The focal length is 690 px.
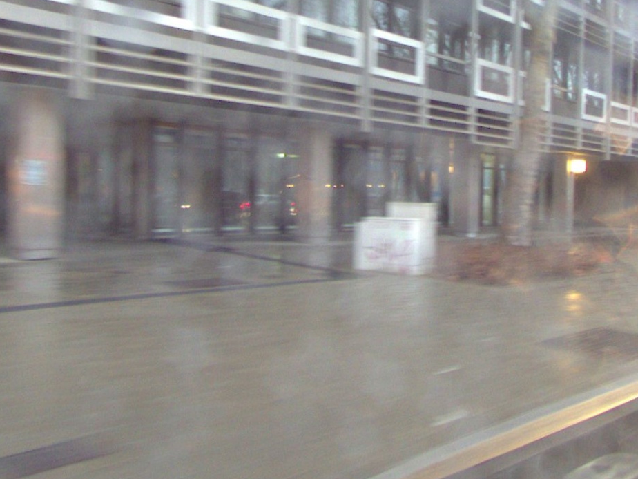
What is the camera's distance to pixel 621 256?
1779 cm

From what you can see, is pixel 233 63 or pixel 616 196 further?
pixel 616 196

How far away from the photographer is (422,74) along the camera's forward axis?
726 inches

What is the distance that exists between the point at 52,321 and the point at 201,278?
152 inches

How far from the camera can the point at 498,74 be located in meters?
23.8

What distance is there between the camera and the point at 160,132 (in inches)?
813

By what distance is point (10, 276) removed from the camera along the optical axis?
1050 cm

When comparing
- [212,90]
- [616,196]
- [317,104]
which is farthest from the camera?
[616,196]

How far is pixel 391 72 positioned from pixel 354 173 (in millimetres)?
9469

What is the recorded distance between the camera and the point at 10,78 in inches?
462

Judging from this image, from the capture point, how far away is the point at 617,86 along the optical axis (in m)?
30.8

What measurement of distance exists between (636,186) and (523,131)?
2213 cm

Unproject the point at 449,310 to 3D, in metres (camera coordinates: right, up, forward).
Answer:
(1.63, -0.85, 8.62)

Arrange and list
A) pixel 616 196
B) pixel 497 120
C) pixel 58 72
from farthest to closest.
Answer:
1. pixel 616 196
2. pixel 497 120
3. pixel 58 72

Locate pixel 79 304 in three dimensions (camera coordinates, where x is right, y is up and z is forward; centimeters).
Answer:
(-289, -75, 826)

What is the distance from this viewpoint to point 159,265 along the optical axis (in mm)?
12468

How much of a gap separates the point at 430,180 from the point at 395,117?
28.8 ft

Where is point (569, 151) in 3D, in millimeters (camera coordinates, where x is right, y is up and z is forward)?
(10636, 3571, 29076)

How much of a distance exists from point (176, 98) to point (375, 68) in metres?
5.46

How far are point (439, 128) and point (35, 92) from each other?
40.1 ft

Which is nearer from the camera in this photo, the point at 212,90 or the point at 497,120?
the point at 212,90

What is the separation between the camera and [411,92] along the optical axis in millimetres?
18126

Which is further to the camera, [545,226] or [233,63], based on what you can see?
[545,226]
